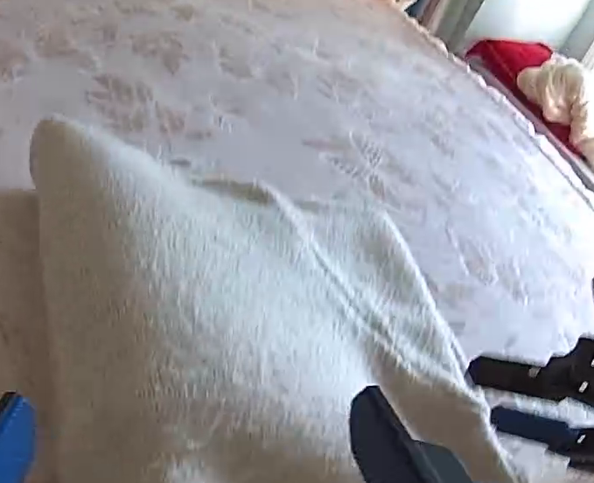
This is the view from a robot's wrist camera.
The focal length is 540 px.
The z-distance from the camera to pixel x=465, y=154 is 82 centimeters.
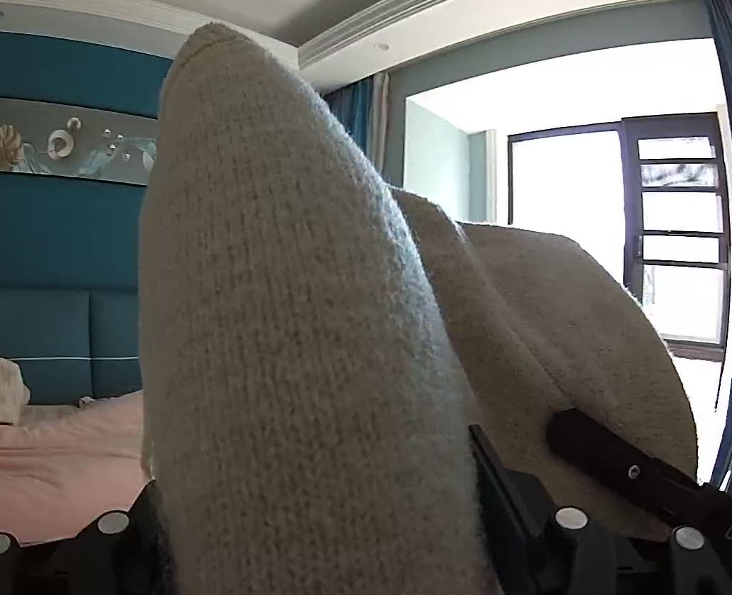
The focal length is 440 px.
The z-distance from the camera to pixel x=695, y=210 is 195 centimeters.
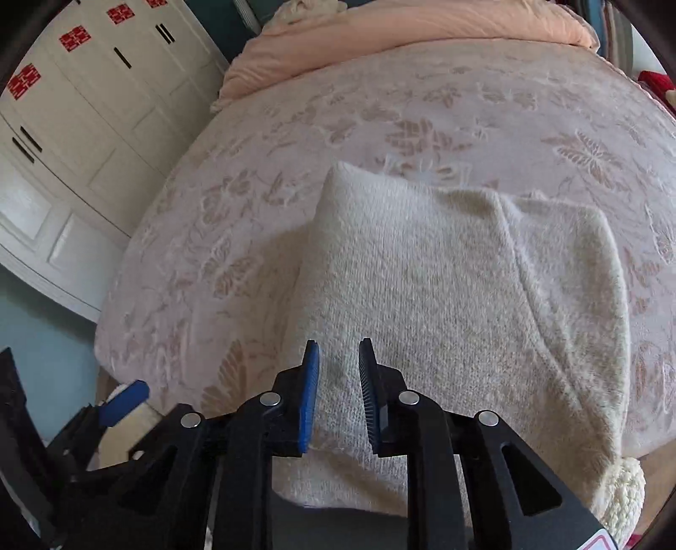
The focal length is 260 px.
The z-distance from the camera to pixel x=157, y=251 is 43 centimeters.
